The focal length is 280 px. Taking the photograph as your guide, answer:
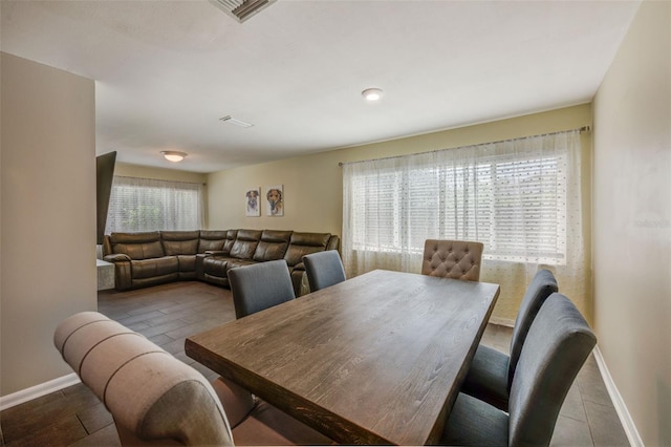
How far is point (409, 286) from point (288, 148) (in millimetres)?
3295

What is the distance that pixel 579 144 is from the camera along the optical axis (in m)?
2.73

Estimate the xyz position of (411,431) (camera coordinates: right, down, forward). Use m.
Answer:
(0.18, 0.50, 0.67)

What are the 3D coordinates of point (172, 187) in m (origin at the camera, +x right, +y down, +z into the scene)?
(-3.78, -0.84, 6.41)

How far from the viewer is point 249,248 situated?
5.59 m

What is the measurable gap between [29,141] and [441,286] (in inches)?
121

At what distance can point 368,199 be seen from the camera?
165 inches

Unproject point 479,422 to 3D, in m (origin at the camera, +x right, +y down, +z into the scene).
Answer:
(0.53, 0.73, 1.02)

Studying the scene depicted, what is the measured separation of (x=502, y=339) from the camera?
280cm

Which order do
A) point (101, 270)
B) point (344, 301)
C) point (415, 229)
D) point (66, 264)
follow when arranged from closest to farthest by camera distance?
1. point (344, 301)
2. point (66, 264)
3. point (415, 229)
4. point (101, 270)

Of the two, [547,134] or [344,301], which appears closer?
[344,301]

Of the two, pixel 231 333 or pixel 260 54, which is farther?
pixel 260 54

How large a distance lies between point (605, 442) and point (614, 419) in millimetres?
278

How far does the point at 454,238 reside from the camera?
3391 millimetres

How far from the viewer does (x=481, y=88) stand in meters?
2.41

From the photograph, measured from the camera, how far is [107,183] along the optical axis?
7.55 ft

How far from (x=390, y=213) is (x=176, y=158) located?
3687mm

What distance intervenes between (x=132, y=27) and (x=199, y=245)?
5328 millimetres

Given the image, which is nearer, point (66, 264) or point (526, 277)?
point (66, 264)

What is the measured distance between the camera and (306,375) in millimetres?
908

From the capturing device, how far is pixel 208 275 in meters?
5.19

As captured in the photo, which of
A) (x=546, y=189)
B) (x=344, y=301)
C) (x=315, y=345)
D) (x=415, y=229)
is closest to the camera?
(x=315, y=345)

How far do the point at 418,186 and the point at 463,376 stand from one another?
9.83 ft
